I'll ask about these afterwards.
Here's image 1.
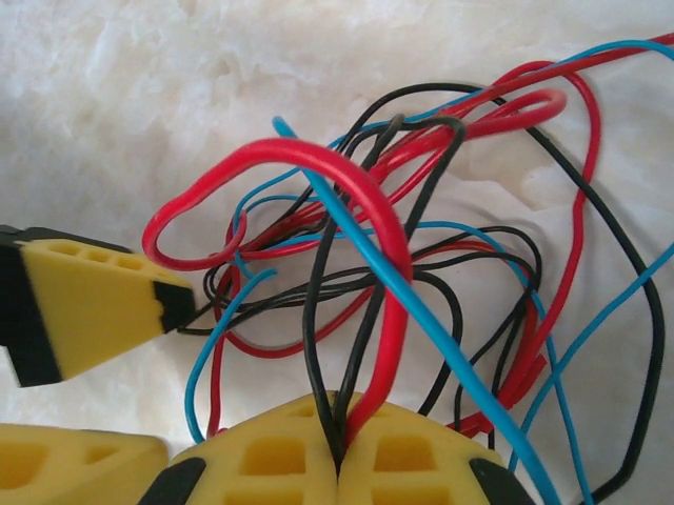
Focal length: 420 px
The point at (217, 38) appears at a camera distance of nine inches.
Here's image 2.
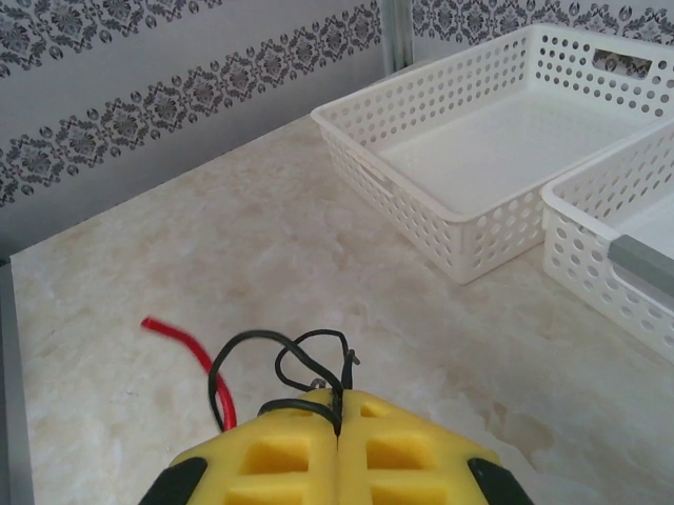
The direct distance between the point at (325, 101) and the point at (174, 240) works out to sixteen inches.
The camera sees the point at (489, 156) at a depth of nineteen inches.
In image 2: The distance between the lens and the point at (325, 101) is twenty-nine inches.
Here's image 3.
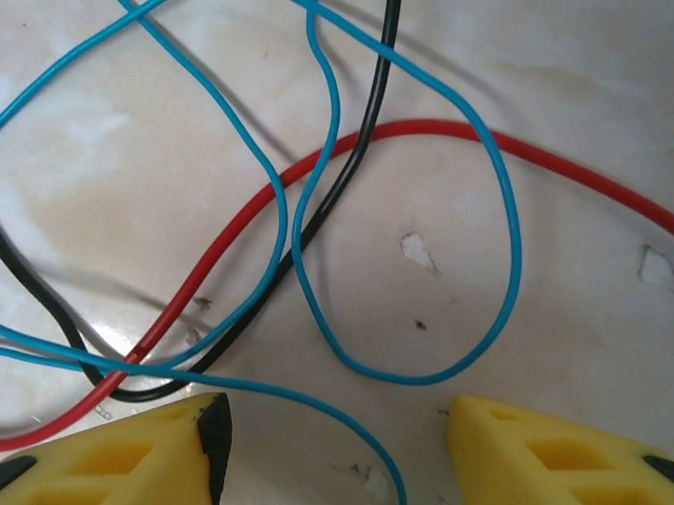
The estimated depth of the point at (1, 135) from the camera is four inches.
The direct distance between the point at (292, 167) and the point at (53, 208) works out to two inches.
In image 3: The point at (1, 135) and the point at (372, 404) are four inches apart.
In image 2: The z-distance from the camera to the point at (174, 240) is eighteen inches.
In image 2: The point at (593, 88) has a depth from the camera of nineteen inches.
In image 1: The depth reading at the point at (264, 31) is eight inches.
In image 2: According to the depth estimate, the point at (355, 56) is twenty-eight inches from the camera.
